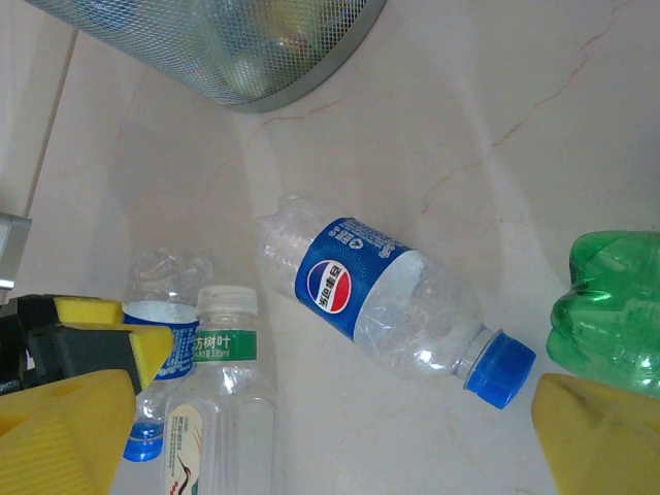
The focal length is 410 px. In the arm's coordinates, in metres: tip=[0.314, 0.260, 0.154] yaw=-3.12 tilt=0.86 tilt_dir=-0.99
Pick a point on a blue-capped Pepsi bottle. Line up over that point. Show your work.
Blue-capped Pepsi bottle: pixel (388, 309)
Where the gripper would land: (455, 370)
Gap right in the picture ≈ -0.024 m
Gap up in the picture ≈ 0.026 m
Picture right, in the arm's axes = (cos(yaw), sin(yaw)) = (cos(-3.12), sin(-3.12)) = (-1.000, -0.022)
Picture up, in the arm's axes = (-sin(yaw), cos(yaw)) = (0.022, -1.000)
Move = gap right × picture right + gap up × picture up = -0.024 × (-1.000, -0.022) + 0.026 × (0.022, -1.000) = (0.025, -0.025) m
Goal = tip + move = (0.314, 0.260) + (0.025, -0.025) = (0.339, 0.235) m
Length of the move = √(0.025² + (-0.025)²) = 0.035 m
Lined up already (within 0.02 m)? 0.035 ≥ 0.02, so no
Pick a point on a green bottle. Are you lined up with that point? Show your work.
Green bottle: pixel (614, 309)
Where the gripper would land: (455, 370)
Gap right in the picture ≈ 0.061 m
Gap up in the picture ≈ 0.023 m
Picture right, in the arm's axes = (cos(yaw), sin(yaw)) = (cos(-3.12), sin(-3.12)) = (-1.000, -0.022)
Picture up, in the arm's axes = (-sin(yaw), cos(yaw)) = (0.022, -1.000)
Move = gap right × picture right + gap up × picture up = 0.061 × (-1.000, -0.022) + 0.023 × (0.022, -1.000) = (-0.060, -0.024) m
Goal = tip + move = (0.314, 0.260) + (-0.060, -0.024) = (0.254, 0.236) m
Length of the move = √((-0.060)² + (-0.024)²) = 0.065 m
Lined up (within 0.02 m)? 0.065 ≥ 0.02, so no
